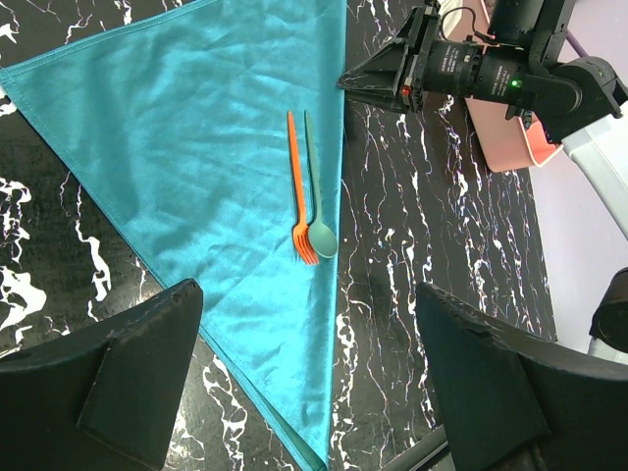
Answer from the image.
I'd like to know the distance between the surface at column 282, row 145 and the spoon seen at column 320, row 232. [m] Answer: 0.107m
Give me the range from the camera to the fork. [m] Answer: 0.436m
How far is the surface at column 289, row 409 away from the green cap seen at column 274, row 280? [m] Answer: I can't find the green cap in this picture.
